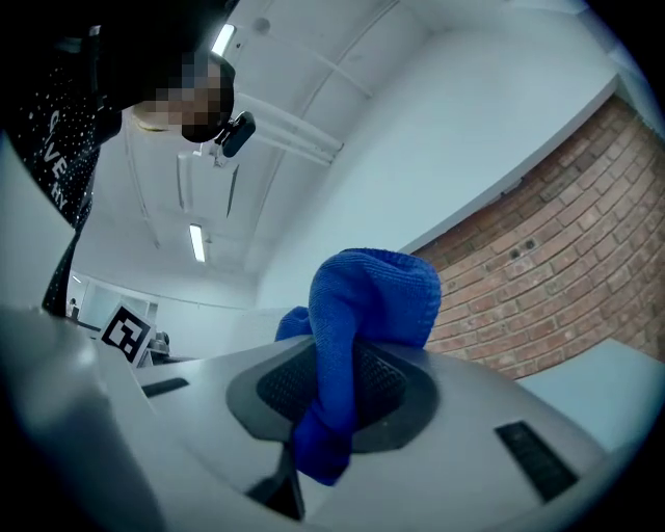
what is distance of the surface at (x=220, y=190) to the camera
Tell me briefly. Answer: 5.5 feet.
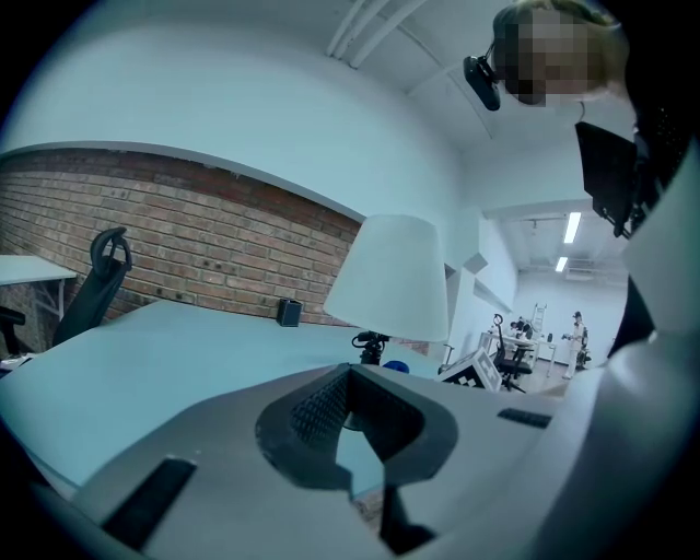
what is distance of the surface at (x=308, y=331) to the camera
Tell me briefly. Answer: 2.6 feet.
